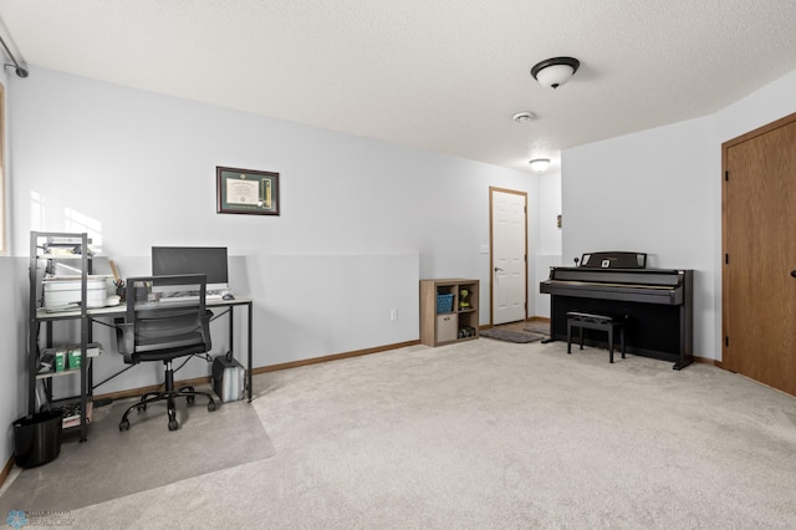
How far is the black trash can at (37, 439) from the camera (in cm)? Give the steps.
Endpoints: (37, 412), (37, 467)
True size ≈ 29.2 cm
Size in the image = 467 - 412 = 55 px
Focal length ≈ 400 px
Depth = focal length · true size / size in the image = 400 · 29.2 / 55 = 212.4 cm
